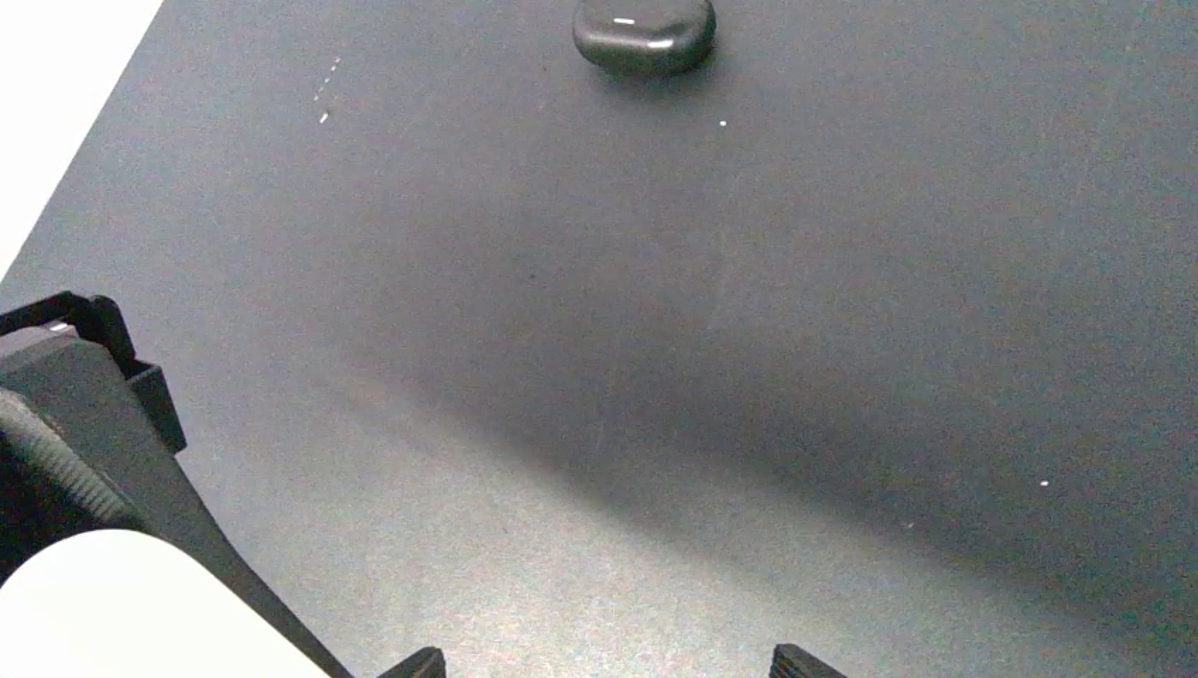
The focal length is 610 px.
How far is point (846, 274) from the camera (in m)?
0.214
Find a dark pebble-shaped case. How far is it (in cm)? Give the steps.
Location: (642, 33)
Opposite edges: (572, 38), (714, 38)
Apparent span = 714 - 572 = 142 px
Physical span ~ 6.3 cm
Distance = focal length * physical span / apparent span = 610 * 6.3 / 142 = 27.1 cm
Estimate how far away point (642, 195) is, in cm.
25.8
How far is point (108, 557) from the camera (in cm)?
9.4
